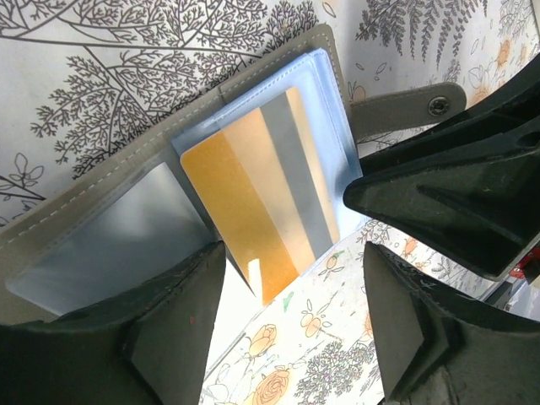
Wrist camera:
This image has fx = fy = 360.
Operator: Please report the left/right offset of the orange-yellow credit card near (252, 166) from the gripper. In mm, please. Just the number. Positive means right.
Robot: -16
Operator: How far forward until the jaws are level with the orange-yellow credit card near (252, 166), in mm? Just the number.
Robot: 19
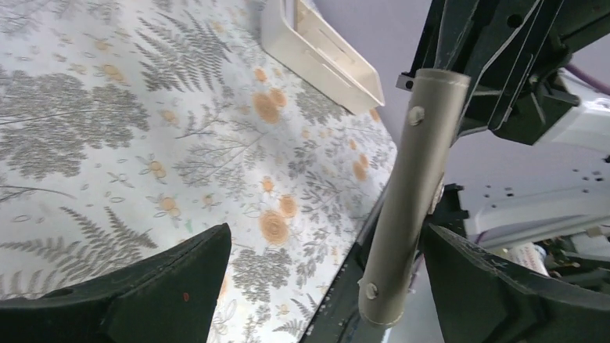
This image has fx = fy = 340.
Operator: Please report the left/right offset of the white tray near (300, 39) from the gripper. In mm, please. Just the number. Count right as positive.
Robot: -46
Operator: How far forward until the jaws are level with the white tray near (300, 39), in mm? Just the number.
Robot: 402
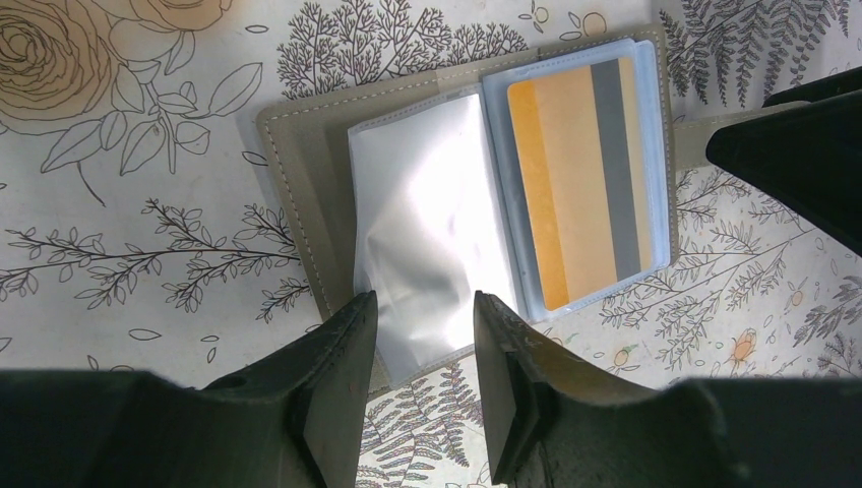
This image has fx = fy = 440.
Operator: Please report the left/right offset of the orange-yellow credit card near (572, 107) from the gripper. In mm, please. Just the number. Positive means right.
Robot: +52
Operator: How far forward until the jaws are level with the orange-yellow credit card near (572, 107), in mm? Just the number.
Robot: 56
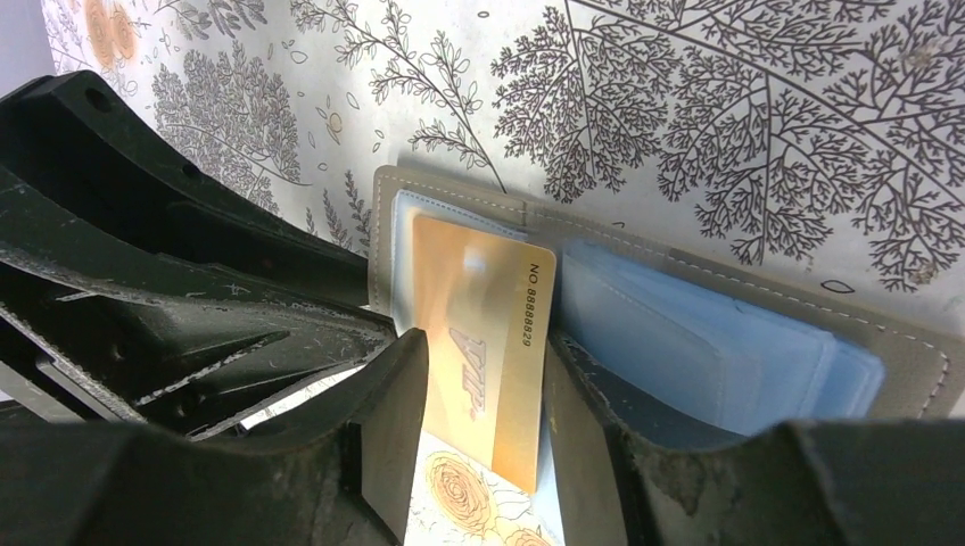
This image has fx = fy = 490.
Operator: How far forward until the jaws are level with the gold card near (484, 275), in mm? Just the number.
Robot: 13
